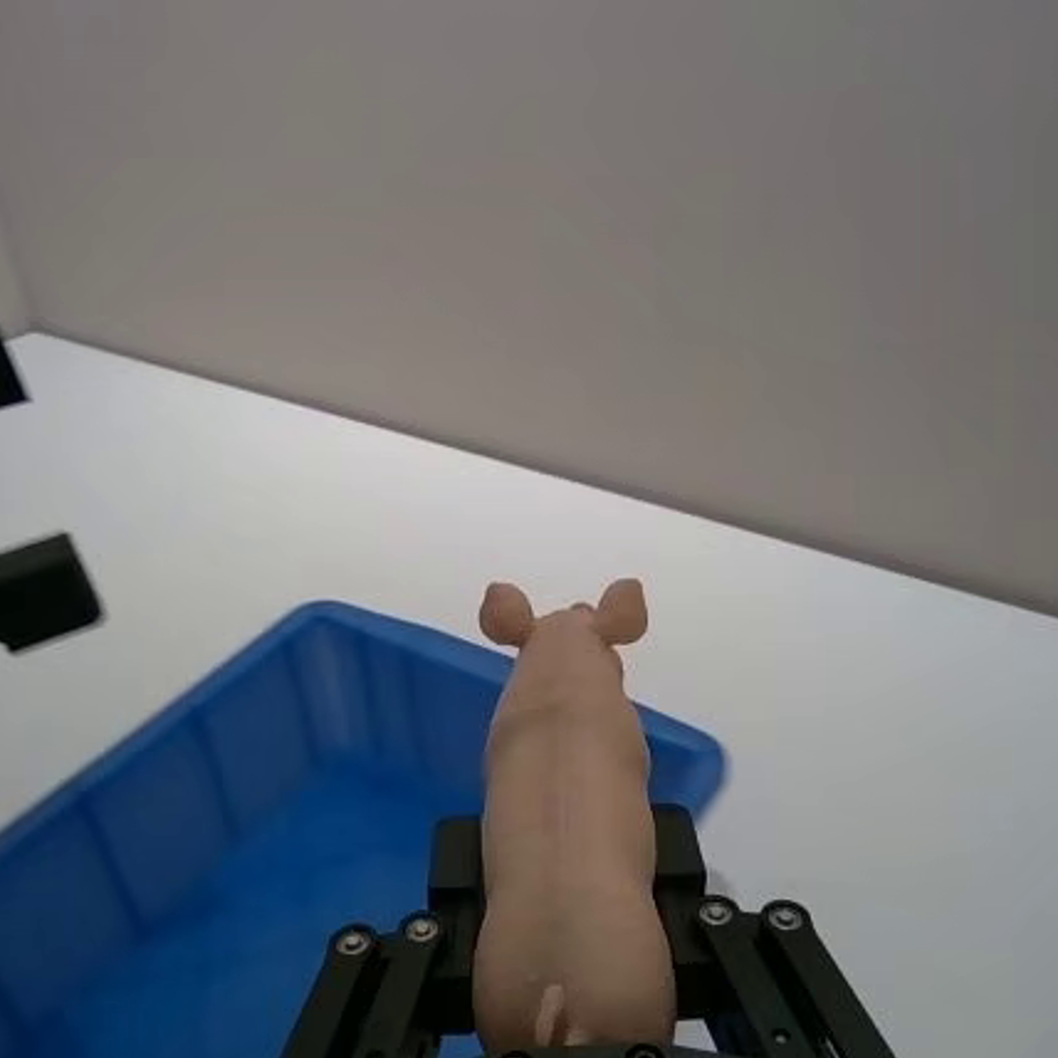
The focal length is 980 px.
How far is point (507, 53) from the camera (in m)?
0.487
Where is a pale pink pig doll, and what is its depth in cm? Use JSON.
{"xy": [574, 957], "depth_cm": 14.2}
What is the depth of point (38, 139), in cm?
72.2
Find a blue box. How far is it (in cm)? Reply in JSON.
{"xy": [70, 1014], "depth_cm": 31.4}
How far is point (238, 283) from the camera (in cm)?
68.2
